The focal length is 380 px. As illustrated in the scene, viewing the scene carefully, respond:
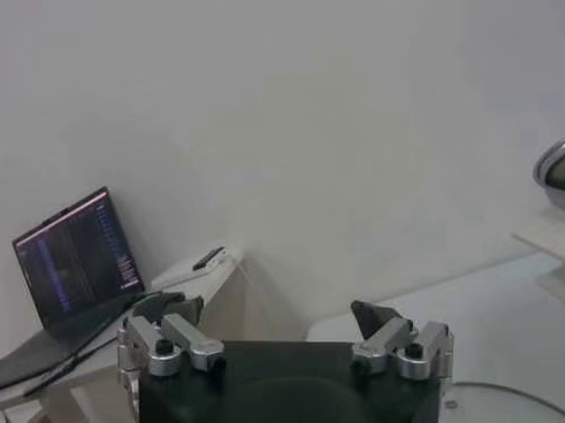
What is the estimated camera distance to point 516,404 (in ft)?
1.35

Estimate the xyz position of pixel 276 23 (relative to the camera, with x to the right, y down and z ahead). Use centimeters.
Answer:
(-1.1, -33.8, 68.7)

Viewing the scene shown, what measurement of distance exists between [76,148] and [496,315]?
0.91 m

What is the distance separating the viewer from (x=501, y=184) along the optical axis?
647mm

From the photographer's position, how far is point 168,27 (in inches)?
29.45

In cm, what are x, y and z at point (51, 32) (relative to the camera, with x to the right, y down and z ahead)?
(-52.3, -40.4, 83.0)

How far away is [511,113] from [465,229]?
0.20 meters

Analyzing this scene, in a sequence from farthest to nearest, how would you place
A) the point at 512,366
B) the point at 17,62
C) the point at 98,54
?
1. the point at 17,62
2. the point at 98,54
3. the point at 512,366

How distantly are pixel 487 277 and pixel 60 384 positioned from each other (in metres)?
0.70

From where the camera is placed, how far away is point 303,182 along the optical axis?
740 mm

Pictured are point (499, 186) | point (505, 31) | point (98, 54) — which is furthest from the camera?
point (98, 54)

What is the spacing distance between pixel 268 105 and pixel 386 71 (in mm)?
216

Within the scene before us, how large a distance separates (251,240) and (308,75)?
0.34m

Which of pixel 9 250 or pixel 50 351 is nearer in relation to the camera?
pixel 50 351

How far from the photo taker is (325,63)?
67.9 cm

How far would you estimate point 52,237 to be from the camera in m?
0.94

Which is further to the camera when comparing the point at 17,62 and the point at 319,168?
the point at 17,62

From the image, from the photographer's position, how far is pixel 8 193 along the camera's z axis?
97.3cm

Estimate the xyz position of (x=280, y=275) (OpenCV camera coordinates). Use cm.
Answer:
(-0.6, 13.4, 79.7)

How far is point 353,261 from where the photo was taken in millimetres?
744

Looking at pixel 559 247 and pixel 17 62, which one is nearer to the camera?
pixel 559 247

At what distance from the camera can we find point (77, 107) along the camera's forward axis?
855mm

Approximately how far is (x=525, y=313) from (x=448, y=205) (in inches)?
8.36
